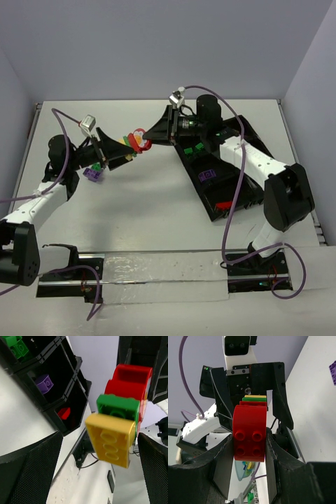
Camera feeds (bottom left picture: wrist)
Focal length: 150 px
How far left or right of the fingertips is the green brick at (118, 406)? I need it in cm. The lateral offset of the green brick at (118, 406) from the gripper fingertips is 1.5 centimetres right.
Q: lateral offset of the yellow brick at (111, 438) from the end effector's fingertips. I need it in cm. The side offset from the fingertips to the yellow brick at (111, 438) works out to 1.1 centimetres right.
